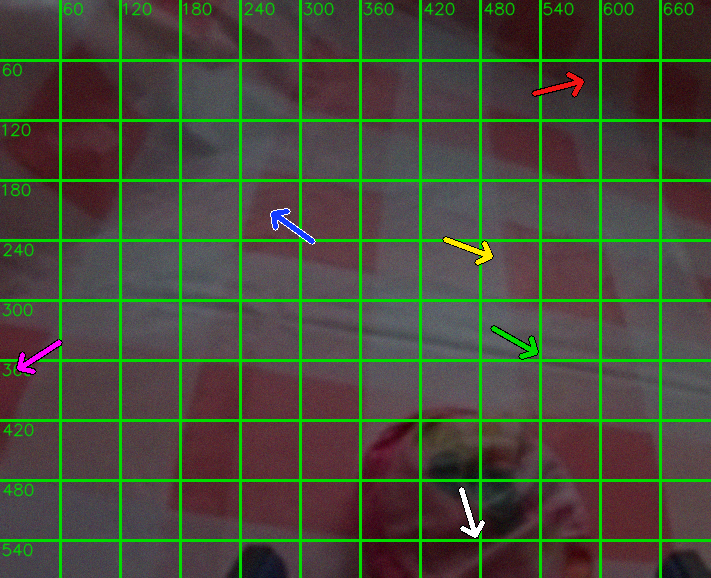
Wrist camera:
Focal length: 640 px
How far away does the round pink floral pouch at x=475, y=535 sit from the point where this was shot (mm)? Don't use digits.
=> one hundred fifty-nine millimetres
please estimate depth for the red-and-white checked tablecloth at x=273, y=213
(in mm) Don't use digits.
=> two hundred seventy millimetres
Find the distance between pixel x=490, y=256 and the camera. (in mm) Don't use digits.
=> two hundred seventy-eight millimetres
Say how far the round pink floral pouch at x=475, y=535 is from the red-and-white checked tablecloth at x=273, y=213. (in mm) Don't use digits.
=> one hundred sixty-two millimetres
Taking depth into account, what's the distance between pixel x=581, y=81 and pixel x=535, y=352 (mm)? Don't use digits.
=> two hundred sixty-one millimetres
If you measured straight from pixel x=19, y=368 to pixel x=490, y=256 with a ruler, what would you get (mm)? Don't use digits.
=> one hundred ninety-six millimetres
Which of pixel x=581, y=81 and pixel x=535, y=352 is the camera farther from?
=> pixel x=581, y=81
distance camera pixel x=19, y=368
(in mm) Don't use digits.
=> one hundred ninety-four millimetres
